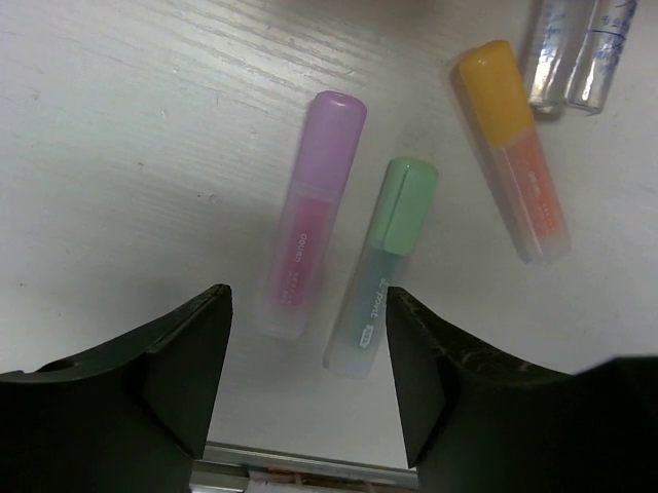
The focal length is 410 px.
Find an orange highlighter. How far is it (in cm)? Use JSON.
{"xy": [489, 72], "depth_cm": 17.7}
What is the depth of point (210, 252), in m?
0.194
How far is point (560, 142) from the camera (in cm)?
20.9
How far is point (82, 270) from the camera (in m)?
0.186
